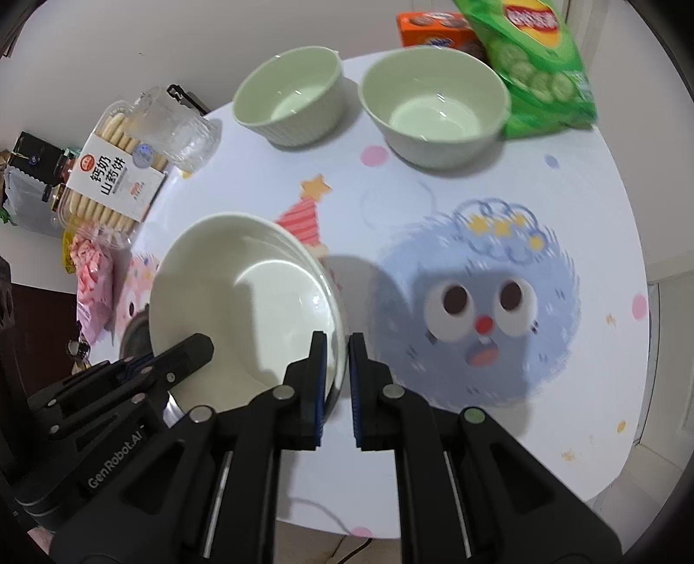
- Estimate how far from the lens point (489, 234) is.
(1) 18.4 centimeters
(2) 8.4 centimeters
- (1) 18.4 centimeters
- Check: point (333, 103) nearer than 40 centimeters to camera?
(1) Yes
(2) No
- (1) Yes
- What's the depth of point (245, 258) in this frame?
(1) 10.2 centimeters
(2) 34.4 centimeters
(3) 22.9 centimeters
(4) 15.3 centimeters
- (4) 15.3 centimeters
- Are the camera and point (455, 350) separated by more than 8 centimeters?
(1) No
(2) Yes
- (2) Yes
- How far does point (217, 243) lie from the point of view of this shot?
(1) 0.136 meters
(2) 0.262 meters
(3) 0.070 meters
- (1) 0.136 meters
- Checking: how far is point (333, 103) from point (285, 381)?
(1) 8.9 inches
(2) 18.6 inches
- (1) 8.9 inches
